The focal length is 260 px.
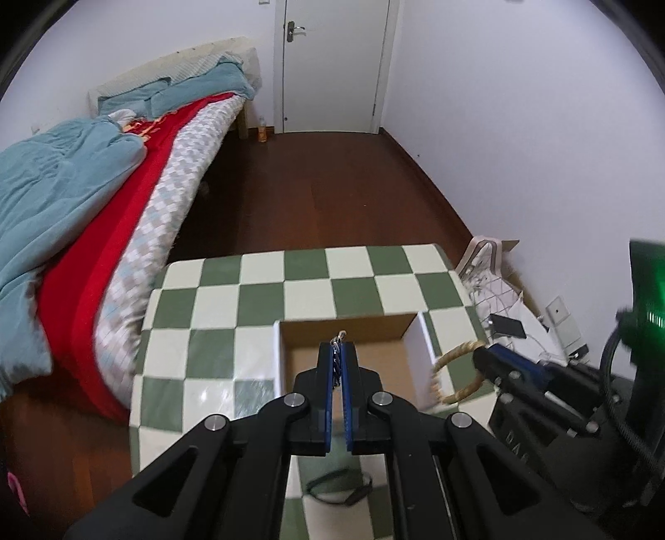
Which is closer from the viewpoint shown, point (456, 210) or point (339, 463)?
point (339, 463)

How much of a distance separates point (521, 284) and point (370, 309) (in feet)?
2.517

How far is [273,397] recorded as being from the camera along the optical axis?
11.52 inches

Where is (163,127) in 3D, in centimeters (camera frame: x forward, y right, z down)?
(82.5, -79.8, -71.9)

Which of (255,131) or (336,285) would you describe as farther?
(255,131)

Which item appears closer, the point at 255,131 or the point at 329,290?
the point at 329,290

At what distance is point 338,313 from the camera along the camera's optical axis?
378 mm

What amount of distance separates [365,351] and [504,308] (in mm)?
645

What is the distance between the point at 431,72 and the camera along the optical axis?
1.075 meters

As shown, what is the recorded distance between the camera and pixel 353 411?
0.073 m

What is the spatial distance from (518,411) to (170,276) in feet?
1.623

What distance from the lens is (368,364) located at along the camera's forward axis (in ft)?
1.078

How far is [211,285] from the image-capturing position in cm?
38.8

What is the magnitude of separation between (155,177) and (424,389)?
31.05 inches

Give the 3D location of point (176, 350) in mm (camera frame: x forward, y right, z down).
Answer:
(311, -232, 101)

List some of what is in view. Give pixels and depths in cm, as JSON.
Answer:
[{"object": "box", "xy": [383, 354], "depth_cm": 34.0}, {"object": "black watch", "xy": [338, 492], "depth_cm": 22.3}]

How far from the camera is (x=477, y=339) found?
36.4cm

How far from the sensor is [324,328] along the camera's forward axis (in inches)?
12.08
